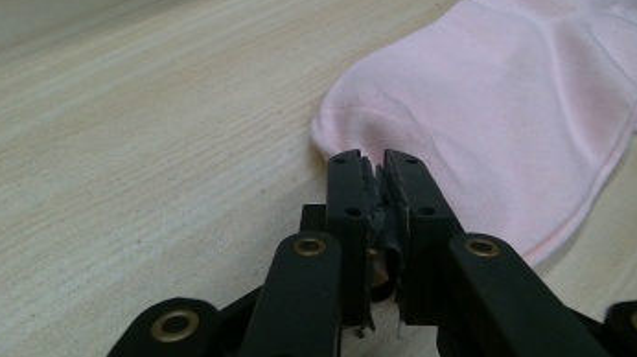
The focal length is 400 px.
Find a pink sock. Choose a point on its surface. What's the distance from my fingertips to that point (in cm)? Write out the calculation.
Where the fingertips would meet: at (371, 192), depth ≈ 11.4 cm
Pink sock: at (510, 94), depth ≈ 14.2 cm
Forward = object depth − fingertip depth = 14.2 − 11.4 = 2.8 cm
Right of the fingertips ≈ 5.3 cm
Down from the fingertips ≈ -3.3 cm
Distance = √(forward² + right² + down²) = √(2.8² + 5.3² + (-3.3)²) = 6.8 cm
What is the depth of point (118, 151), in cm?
11.5
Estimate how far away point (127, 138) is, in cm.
11.8
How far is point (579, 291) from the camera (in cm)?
11.1
